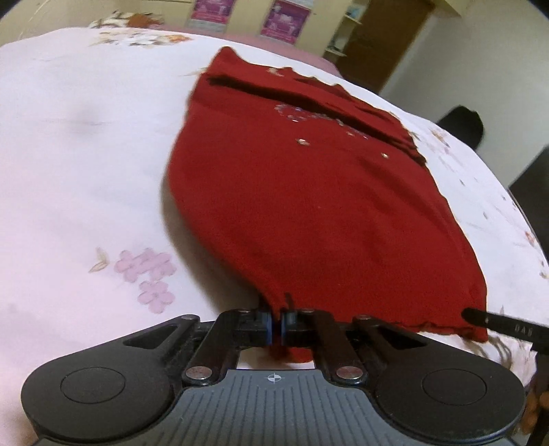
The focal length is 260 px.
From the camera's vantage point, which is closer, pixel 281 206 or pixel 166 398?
pixel 166 398

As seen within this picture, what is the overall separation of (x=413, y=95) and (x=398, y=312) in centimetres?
343.9

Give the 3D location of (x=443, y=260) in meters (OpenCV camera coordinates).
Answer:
(0.195, 0.027, 0.250)

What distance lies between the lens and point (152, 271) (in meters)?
0.142

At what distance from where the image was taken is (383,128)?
413mm

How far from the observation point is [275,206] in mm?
199

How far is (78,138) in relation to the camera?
174mm

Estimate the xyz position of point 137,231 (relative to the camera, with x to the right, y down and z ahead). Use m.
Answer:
(-0.090, -0.003, 0.152)

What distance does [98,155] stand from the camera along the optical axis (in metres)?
0.173

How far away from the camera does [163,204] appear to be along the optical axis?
0.172 meters

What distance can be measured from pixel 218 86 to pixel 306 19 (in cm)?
257.6

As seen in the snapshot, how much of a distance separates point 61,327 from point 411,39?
155.14 inches

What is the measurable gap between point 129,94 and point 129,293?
25.4 cm

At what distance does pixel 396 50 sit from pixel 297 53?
1.973m

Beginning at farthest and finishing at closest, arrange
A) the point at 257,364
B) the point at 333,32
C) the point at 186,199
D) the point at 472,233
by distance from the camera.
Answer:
the point at 333,32
the point at 472,233
the point at 186,199
the point at 257,364

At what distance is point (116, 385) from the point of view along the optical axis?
0.155 feet

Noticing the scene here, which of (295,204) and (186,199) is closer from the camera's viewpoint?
(186,199)

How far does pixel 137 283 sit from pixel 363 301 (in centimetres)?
15.3

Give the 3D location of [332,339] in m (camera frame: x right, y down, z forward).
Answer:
(0.019, 0.034, 0.079)

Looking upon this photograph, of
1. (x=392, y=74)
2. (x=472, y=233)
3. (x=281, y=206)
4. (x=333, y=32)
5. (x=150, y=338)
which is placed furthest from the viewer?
(x=392, y=74)

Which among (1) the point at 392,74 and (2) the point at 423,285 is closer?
(2) the point at 423,285

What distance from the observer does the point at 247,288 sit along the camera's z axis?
0.158m

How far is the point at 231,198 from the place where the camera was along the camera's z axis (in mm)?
186
